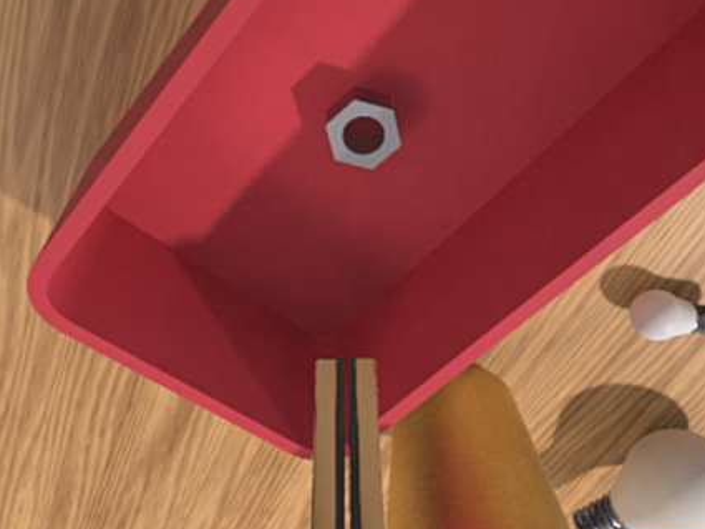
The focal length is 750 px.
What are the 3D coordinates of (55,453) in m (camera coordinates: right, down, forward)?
(-0.163, 0.104, 0.409)

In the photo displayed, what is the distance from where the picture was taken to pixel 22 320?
35.3cm

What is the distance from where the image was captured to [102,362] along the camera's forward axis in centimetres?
37.0

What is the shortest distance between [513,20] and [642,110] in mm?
56

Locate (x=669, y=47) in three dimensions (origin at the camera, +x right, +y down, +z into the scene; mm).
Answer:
(115, -79, 271)

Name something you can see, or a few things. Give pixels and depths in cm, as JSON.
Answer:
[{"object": "bulb", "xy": [674, 315], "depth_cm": 33.1}, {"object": "nut", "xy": [367, 146], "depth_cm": 29.0}, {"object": "bin", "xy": [481, 188], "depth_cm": 31.1}, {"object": "cup", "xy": [473, 486], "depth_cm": 30.6}]

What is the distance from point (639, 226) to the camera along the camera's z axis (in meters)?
0.240

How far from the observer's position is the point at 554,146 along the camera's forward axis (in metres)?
0.296

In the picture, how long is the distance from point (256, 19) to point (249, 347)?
0.440 feet

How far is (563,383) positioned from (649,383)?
44mm

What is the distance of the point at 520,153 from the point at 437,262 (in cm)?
5.7

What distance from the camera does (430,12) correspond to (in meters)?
0.267

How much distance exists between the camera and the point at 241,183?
1.009 ft

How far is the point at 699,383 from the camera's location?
38.5 cm

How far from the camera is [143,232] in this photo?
0.319 meters
